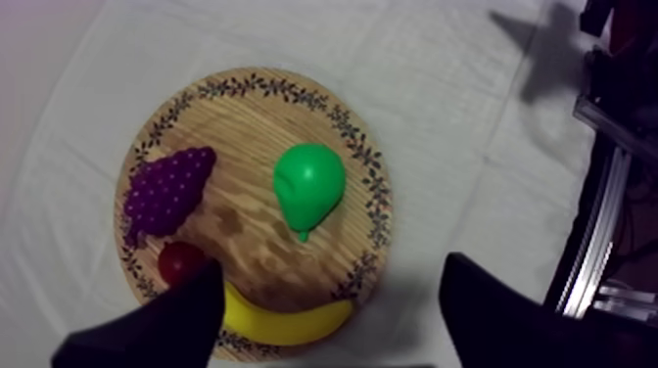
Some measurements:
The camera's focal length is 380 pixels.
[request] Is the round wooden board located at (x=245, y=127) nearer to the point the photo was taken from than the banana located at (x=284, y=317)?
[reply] no
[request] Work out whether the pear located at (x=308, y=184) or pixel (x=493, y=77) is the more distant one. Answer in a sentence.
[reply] Ranking the pear located at (x=308, y=184) and pixel (x=493, y=77) by depth, the farther comes out as pixel (x=493, y=77).
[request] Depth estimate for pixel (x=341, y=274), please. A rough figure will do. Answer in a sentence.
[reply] From the lens, pixel (x=341, y=274) is about 377 mm away.
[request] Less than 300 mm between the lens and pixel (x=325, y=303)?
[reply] no
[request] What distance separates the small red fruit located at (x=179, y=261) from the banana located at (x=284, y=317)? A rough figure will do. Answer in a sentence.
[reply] The estimated distance from the banana located at (x=284, y=317) to the small red fruit located at (x=179, y=261) is 120 mm.
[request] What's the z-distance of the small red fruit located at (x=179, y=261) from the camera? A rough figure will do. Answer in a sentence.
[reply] The z-distance from the camera to the small red fruit located at (x=179, y=261) is 358 mm.
